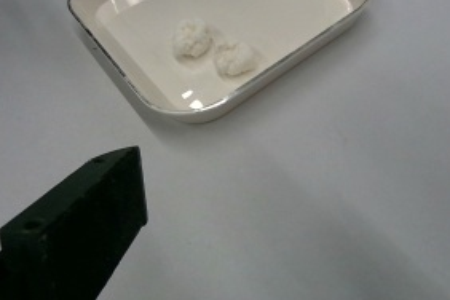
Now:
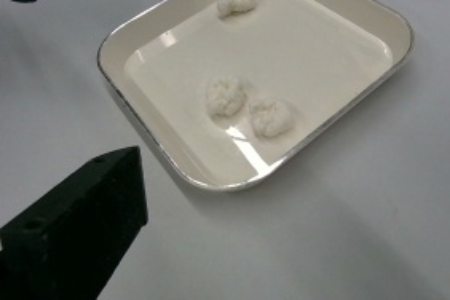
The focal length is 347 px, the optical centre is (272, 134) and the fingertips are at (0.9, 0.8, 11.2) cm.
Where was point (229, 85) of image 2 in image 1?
[195, 27]
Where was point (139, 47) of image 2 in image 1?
out of view
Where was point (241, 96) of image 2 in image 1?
[207, 39]
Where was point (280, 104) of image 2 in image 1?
[243, 45]
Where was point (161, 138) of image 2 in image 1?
[127, 72]
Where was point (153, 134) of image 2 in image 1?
[120, 67]
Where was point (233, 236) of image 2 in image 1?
[192, 161]
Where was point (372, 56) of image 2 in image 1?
[333, 8]
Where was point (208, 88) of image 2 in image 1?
[175, 30]
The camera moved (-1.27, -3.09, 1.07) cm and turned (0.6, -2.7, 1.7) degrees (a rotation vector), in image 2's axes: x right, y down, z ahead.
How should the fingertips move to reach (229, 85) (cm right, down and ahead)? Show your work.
Same point in image 1: (195, 27)
Lens distortion: small
Without the rotation = (195, 27) rotated by (-0.6, 2.7, -1.7) degrees = (209, 34)
Parallax in y = 34 - 85 = -51 px
Pixels from centre = 34 - 134 = -100 px
Depth = (focal length * move down - pixels from centre * move ahead) / parallax = (347 * (-3.09) - (-100) * 1.07) / (-51) = (-1072.23 - (-107)) / (-51) = -965.23 / (-51) = 18.9 cm
Right of the camera = (x - centre x) * depth / focal length = (229 - 272) * 18.9 / 347 = -2.3 cm
Down from the camera = (y - centre y) * depth / focal length = (85 - 134) * 18.9 / 347 = -2.7 cm
Offset = (right, down, depth) - fingertips = (-2.3, -2.7, 18.9) - (0.9, 0.8, 11.2) = (-3.2, -3.5, 7.7) cm
If I closed now, would that point be between the fingertips? no
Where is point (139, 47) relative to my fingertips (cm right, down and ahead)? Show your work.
Same point in image 1: out of view, so can't triangulate
Estimated depth ~ 23.3 cm
Right of the camera = (x - centre x) * depth / focal length = (139 - 272) * 23.3 / 347 = -8.9 cm
Down from the camera = (y - centre y) * depth / focal length = (47 - 134) * 23.3 / 347 = -5.8 cm
Offset = (right, down, depth) - fingertips = (-8.9, -5.8, 23.3) - (0.9, 0.8, 11.2) = (-9.8, -6.6, 12.1) cm
If I closed now, would that point be between the fingertips? no
